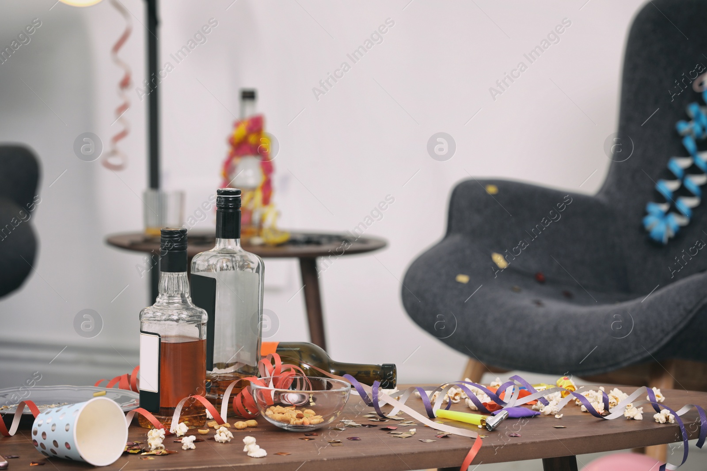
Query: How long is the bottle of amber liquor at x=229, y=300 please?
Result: 0.27 m
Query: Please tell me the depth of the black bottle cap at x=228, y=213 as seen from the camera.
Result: 1.26 m
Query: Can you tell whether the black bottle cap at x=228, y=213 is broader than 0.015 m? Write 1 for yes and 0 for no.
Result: 1
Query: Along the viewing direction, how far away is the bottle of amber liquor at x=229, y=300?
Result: 1.29 m
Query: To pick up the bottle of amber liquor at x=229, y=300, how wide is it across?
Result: 0.09 m
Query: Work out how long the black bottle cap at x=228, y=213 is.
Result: 0.06 m
